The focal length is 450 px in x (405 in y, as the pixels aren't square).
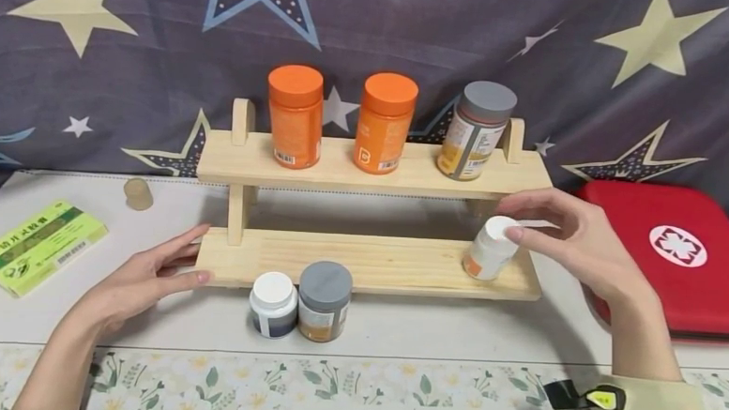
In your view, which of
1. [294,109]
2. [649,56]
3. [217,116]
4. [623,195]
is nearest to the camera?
[294,109]

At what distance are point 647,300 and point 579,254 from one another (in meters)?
0.068

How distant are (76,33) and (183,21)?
116mm

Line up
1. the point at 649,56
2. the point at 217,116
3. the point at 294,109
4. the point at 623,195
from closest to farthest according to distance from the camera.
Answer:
the point at 294,109
the point at 649,56
the point at 217,116
the point at 623,195

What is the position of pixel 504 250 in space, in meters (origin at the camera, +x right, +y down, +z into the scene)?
(0.144, 0.052, 0.473)

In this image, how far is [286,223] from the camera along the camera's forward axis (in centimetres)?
63.0

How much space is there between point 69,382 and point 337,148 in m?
0.357

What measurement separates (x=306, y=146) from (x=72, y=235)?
0.319 metres

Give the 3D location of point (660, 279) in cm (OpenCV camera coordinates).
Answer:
(35.4, 10.0, 55.6)

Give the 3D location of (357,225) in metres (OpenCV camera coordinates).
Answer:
(-0.010, 0.032, 0.632)

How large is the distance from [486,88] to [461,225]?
25.6 centimetres

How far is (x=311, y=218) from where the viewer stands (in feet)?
2.085

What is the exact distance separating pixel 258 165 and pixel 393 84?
0.170 metres

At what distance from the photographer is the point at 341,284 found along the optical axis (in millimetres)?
435

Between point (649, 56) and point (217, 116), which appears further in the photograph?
point (217, 116)

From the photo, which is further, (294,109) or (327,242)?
(327,242)

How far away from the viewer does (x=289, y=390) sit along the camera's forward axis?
1.495 feet

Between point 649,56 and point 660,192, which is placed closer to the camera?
point 649,56

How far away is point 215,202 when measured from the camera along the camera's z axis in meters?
0.614

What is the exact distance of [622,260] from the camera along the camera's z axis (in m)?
0.416

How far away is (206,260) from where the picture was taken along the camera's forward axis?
498mm

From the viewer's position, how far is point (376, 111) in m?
0.439

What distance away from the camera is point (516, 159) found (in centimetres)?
53.5
